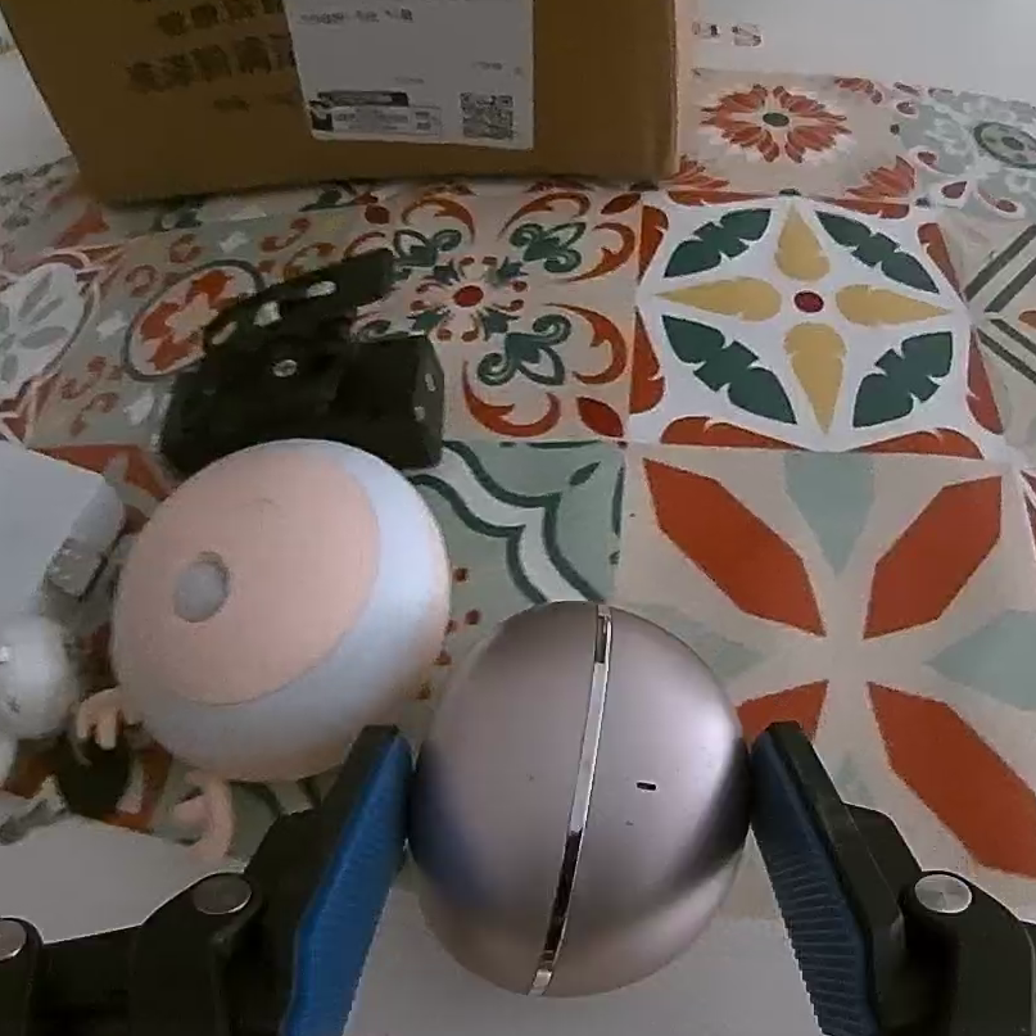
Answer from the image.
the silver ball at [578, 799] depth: 104 millimeters
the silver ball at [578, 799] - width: 49 millimeters
